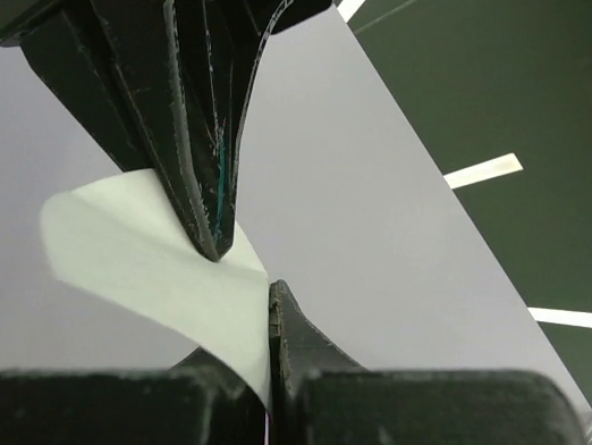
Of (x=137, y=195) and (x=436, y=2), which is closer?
(x=137, y=195)

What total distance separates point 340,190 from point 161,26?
56.6 centimetres

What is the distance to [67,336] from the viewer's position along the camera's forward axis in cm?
55.7

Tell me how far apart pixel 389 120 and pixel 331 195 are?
0.519 feet

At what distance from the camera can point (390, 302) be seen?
26.73 inches

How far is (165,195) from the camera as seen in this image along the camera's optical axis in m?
0.127

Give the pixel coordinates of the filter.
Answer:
(140, 252)

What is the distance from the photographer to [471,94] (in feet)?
3.592

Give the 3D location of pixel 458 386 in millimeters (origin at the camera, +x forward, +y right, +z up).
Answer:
(33, 12, -12)

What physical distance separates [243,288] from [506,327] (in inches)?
29.08

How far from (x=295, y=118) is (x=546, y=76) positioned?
678 mm

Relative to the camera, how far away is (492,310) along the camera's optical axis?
743 mm

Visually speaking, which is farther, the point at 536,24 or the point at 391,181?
the point at 536,24

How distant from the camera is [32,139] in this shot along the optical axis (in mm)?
573

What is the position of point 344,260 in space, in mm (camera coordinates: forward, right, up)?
(658, 70, -56)

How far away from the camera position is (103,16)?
11.1 cm

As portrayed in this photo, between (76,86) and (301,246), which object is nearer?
(76,86)

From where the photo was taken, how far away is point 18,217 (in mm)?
557
